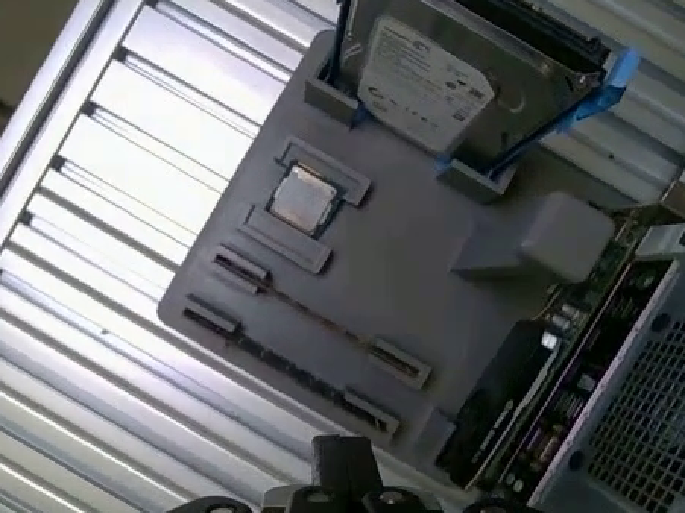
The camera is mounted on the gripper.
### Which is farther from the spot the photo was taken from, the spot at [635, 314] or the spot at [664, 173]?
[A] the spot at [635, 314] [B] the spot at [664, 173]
B

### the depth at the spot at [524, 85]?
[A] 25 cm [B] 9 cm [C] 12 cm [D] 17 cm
A

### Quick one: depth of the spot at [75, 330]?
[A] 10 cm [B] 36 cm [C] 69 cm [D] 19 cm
B

